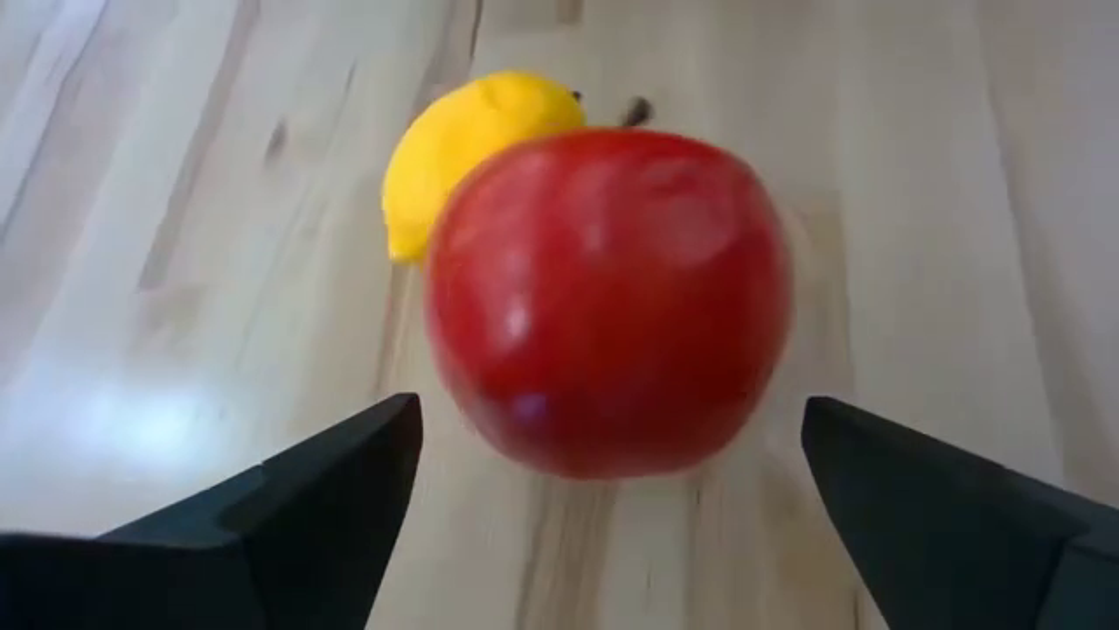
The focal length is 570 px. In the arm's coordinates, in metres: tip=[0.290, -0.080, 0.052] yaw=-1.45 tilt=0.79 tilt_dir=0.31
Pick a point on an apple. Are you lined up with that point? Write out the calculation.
Apple: pixel (604, 298)
Where the gripper would land if it went straight down: (616, 420)
Offset right in the picture ≈ 0.002 m
Offset up in the picture ≈ 0.010 m
Picture right, in the arm's axes = (cos(yaw), sin(yaw)) = (cos(-1.45), sin(-1.45)) = (0.121, -0.993)
Picture up, in the arm's axes = (-sin(yaw), cos(yaw)) = (0.993, 0.121)
Move = offset right × picture right + offset up × picture up = 0.002 × (0.121, -0.993) + 0.010 × (0.993, 0.121) = (0.010, -0.001) m
Target = tip + move = (0.290, -0.080) + (0.010, -0.001) = (0.300, -0.081) m
Distance to move = √(0.010² + (-0.001)²) = 0.010 m
Lined up (within 0.02 m)? 0.010 < 0.02, so yes
